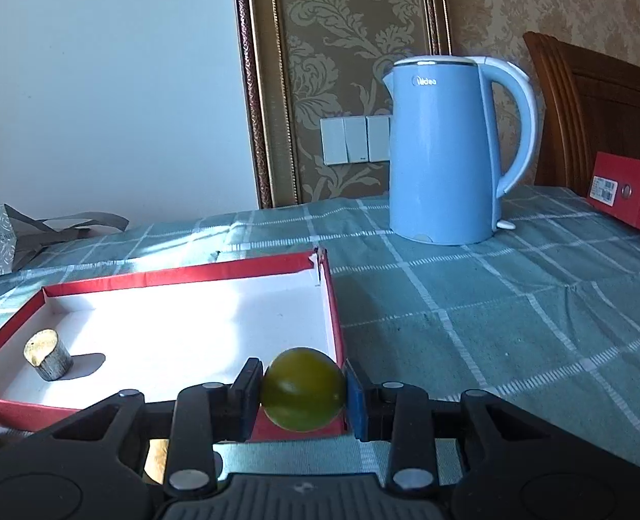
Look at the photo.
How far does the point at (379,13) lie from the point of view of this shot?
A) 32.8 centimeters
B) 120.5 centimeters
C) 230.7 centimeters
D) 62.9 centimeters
D
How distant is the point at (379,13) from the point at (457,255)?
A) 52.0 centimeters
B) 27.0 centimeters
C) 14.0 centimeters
A
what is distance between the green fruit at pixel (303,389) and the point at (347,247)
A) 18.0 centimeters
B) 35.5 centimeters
B
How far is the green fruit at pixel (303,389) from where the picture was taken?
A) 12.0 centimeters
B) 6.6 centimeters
A
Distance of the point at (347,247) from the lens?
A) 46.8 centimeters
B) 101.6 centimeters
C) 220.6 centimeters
A
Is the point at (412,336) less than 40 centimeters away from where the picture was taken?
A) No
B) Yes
B
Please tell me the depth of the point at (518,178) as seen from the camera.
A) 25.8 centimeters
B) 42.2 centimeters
B
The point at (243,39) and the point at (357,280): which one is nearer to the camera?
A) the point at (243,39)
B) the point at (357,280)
B
